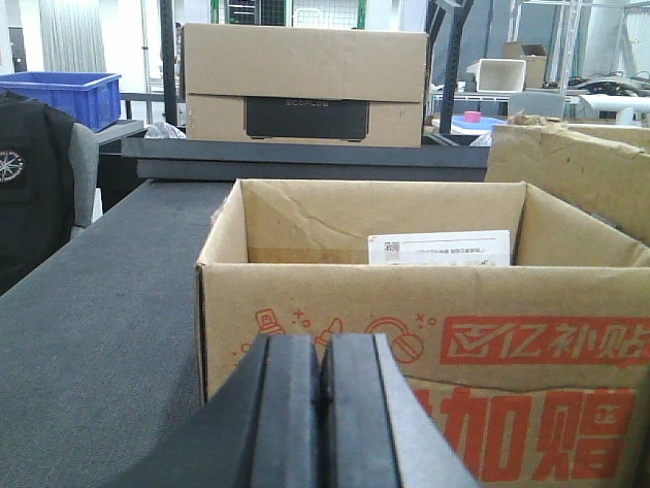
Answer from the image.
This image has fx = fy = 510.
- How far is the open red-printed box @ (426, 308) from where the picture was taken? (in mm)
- 220 millimeters.
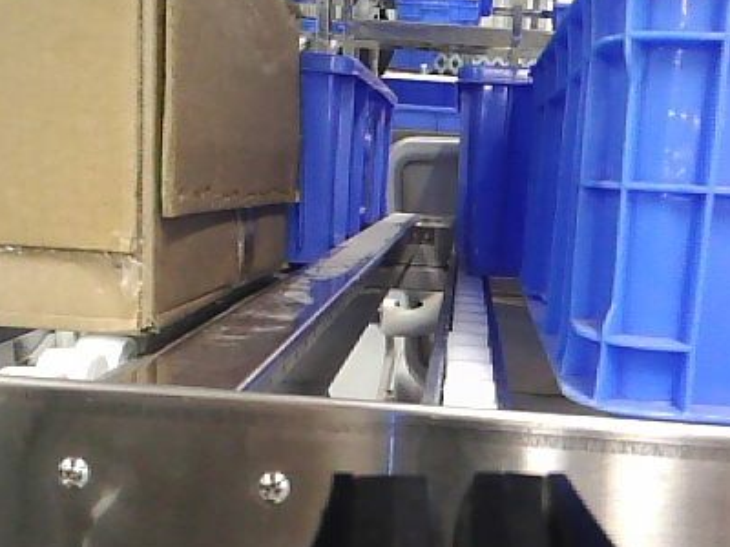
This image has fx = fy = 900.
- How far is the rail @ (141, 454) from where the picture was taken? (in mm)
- 266 millimeters.
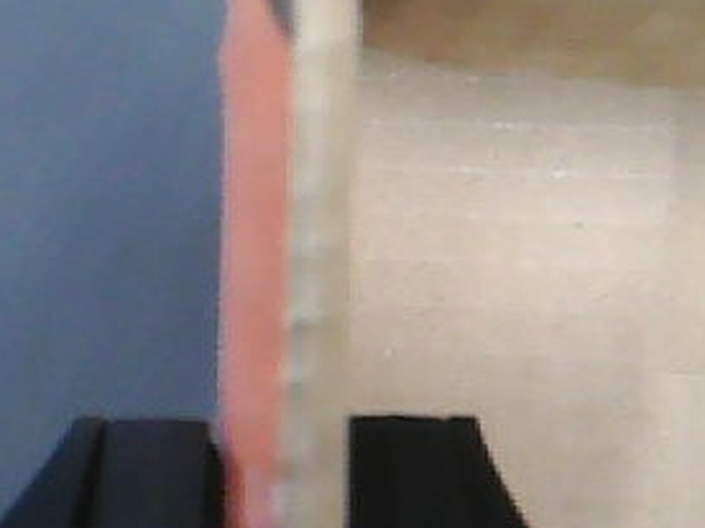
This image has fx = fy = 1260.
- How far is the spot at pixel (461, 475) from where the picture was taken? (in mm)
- 99 millimeters.
